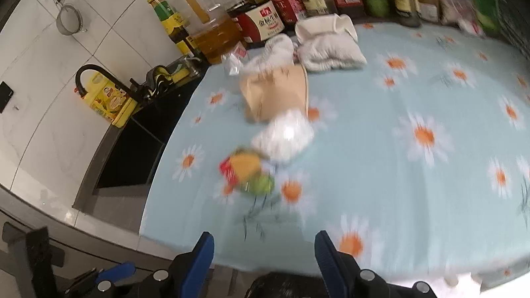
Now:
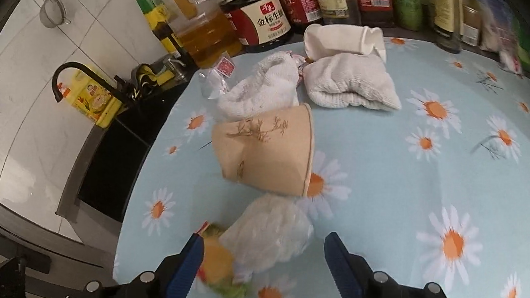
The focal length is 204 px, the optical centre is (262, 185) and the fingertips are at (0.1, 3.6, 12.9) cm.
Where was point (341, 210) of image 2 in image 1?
[333, 126]
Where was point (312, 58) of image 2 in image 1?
[303, 43]
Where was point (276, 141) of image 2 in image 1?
[283, 82]
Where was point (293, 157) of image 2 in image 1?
[295, 90]
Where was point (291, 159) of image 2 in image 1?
[294, 91]
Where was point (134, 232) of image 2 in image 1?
[164, 184]
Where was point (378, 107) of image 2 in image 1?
[351, 65]
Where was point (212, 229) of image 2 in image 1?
[239, 152]
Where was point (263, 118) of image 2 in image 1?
[273, 69]
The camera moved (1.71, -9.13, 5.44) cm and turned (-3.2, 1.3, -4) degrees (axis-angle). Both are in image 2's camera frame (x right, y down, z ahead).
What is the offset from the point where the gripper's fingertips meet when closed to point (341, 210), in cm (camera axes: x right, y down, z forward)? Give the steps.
Match in image 1: (333, 126)
Lens distortion: too large to triangulate
Estimated depth ≈ 14.8 cm
Right of the camera ≈ 6.1 cm
Down from the camera ≈ 1.9 cm
From the fingertips = (right, down, depth) - fingertips = (6.1, 1.9, 14.8) - (0.1, 3.6, 12.9) = (6.0, -1.7, 1.9) cm
Between the fingers? no
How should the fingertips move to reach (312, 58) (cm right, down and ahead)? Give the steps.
Match in image 1: (303, 43)
Lens distortion: too large to triangulate
Estimated depth ≈ 20.1 cm
Right of the camera ≈ 6.0 cm
Down from the camera ≈ -15.0 cm
From the fingertips = (right, down, depth) - fingertips = (6.0, -15.0, 20.1) - (0.1, 3.6, 12.9) = (5.9, -18.6, 7.2) cm
Between the fingers? no
